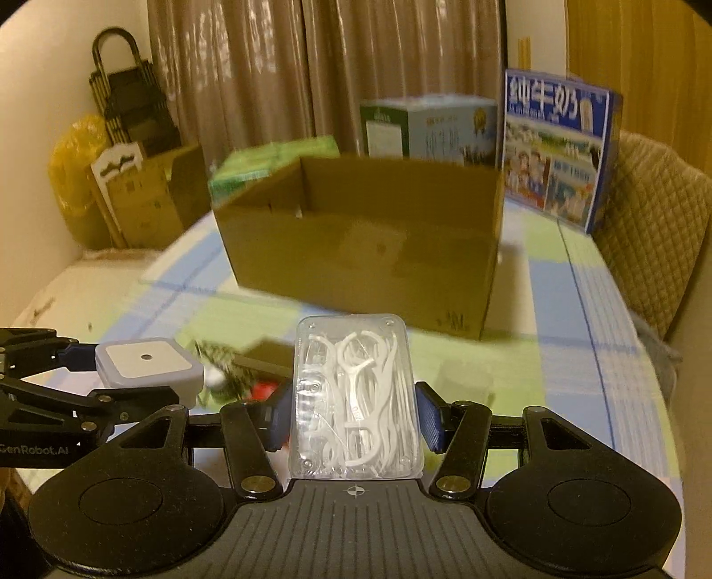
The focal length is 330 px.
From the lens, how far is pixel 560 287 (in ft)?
1.32

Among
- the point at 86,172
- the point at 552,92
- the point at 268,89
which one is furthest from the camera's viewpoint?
the point at 268,89

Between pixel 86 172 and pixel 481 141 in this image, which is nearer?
pixel 481 141

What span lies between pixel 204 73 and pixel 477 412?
6.554 feet

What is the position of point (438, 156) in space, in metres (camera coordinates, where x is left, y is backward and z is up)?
(-0.147, -0.535, 0.268)

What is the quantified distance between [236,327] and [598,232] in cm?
70.6

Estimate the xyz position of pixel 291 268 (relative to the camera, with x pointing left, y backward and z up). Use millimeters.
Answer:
(76, -390, 47)

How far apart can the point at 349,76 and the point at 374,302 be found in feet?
4.37

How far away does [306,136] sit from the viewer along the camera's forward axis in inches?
58.89

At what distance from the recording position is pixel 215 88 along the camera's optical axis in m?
1.39

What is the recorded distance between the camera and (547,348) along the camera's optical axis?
1.078 feet

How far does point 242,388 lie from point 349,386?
0.22 meters

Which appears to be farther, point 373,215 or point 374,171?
point 373,215

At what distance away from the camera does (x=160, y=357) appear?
0.18m

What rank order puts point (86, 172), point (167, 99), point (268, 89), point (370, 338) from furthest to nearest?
point (167, 99) → point (268, 89) → point (86, 172) → point (370, 338)

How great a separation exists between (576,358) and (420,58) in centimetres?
139.1

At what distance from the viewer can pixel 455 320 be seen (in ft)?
1.12

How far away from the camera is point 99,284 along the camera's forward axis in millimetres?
1061

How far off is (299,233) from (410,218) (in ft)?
0.76

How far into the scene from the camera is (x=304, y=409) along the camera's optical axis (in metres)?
0.12

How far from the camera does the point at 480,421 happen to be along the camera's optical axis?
0.08m

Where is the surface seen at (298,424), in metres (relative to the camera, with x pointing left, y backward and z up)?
(0.020, -0.115, -0.042)

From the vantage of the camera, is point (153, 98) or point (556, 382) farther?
point (153, 98)
